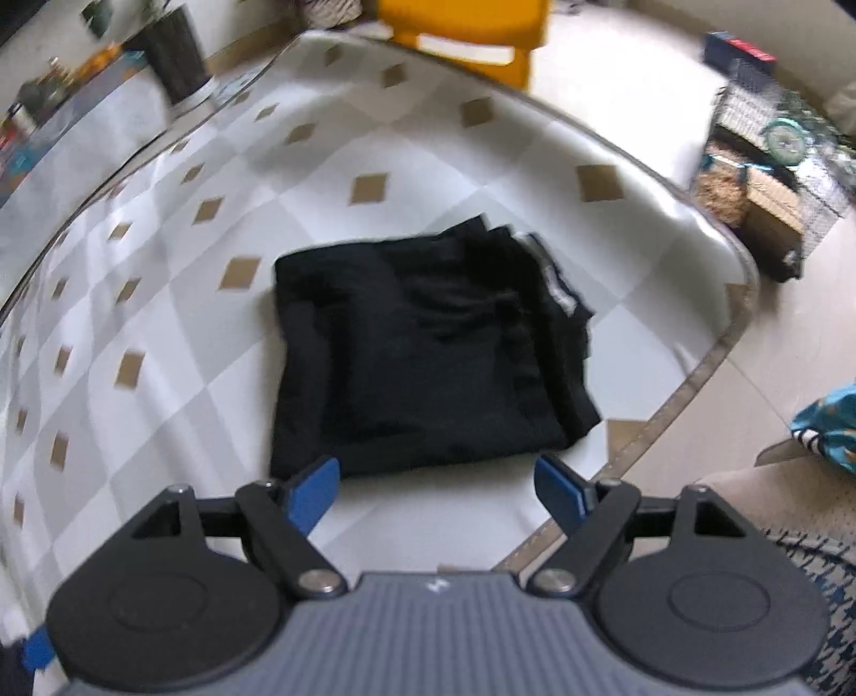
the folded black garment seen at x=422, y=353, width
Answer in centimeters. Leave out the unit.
24.4
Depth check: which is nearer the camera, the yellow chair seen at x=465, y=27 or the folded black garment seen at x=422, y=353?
folded black garment
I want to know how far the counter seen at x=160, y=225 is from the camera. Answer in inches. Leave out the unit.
19.8
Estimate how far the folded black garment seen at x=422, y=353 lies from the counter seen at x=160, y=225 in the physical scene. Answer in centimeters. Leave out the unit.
52.7
